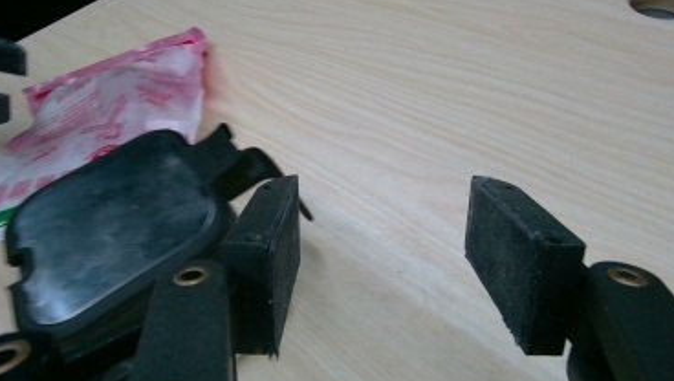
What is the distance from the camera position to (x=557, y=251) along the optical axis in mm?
67

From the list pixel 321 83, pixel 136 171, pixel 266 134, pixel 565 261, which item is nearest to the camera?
pixel 565 261

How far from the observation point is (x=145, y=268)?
0.133 meters

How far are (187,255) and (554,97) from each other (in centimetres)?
25.3

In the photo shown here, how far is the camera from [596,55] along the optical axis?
0.935ft

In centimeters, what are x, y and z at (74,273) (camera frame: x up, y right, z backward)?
(-2.8, -8.7, -13.5)

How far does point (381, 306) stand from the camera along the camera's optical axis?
20.0cm

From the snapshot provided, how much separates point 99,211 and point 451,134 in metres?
0.203

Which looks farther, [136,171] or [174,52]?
[174,52]

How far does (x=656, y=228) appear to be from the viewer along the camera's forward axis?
19.9cm

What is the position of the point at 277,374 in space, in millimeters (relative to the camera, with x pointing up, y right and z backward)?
(-86, -28, -189)

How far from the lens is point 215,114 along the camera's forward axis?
1.033 ft

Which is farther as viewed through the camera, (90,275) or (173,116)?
(173,116)

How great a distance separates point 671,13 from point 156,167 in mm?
404

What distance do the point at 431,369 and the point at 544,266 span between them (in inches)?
5.08

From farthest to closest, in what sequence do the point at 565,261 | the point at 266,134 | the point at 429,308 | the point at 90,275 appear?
the point at 266,134
the point at 429,308
the point at 90,275
the point at 565,261

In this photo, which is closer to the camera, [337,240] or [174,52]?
[337,240]

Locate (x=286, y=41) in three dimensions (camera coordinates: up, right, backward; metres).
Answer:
(0.137, -0.046, -0.364)

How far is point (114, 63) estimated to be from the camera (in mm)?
354

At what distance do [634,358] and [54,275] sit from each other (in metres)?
0.157

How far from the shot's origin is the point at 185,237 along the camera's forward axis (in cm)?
13.7

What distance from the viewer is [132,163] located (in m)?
0.160

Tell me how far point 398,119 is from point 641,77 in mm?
171
